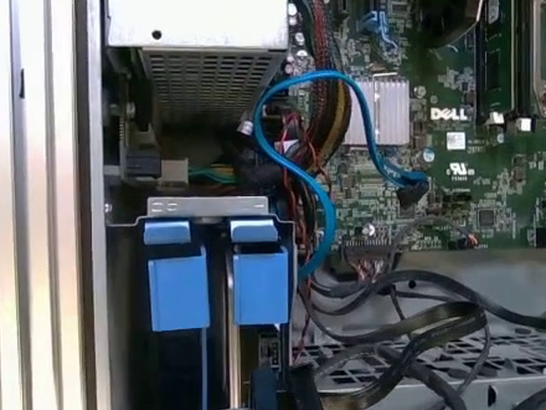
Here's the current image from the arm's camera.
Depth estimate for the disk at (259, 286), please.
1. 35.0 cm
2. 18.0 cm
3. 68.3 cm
2
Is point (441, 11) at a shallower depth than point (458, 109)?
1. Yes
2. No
1
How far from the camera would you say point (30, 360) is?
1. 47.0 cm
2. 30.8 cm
2
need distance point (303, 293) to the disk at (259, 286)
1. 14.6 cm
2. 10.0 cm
1
